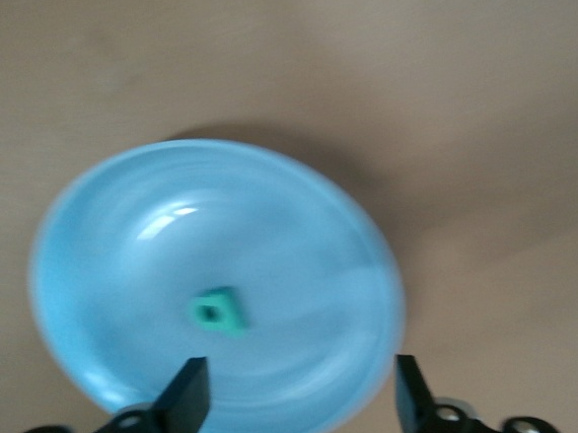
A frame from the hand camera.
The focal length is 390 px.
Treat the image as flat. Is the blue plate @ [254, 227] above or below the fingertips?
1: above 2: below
1
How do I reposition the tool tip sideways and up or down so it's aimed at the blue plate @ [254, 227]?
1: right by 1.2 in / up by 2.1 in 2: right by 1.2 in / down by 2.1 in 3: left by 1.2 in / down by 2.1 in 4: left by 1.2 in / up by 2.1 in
4
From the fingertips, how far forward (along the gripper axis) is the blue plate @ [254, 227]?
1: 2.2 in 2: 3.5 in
1
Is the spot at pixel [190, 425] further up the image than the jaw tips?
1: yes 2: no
2
